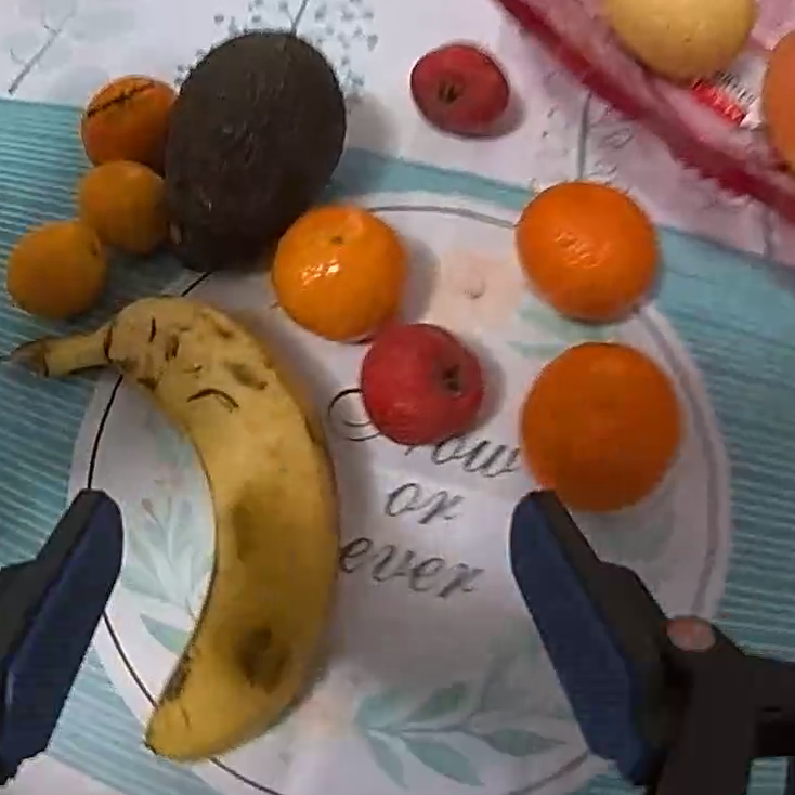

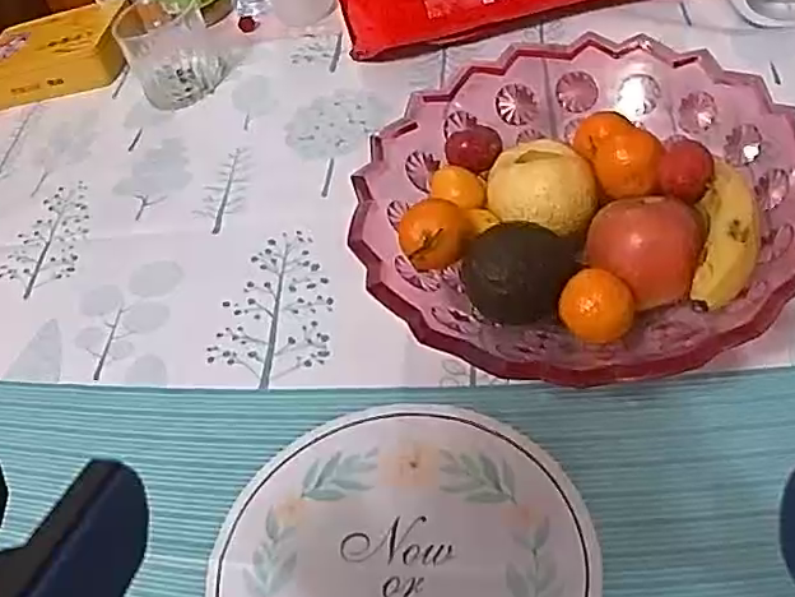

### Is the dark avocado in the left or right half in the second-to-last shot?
left

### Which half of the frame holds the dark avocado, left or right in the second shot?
right

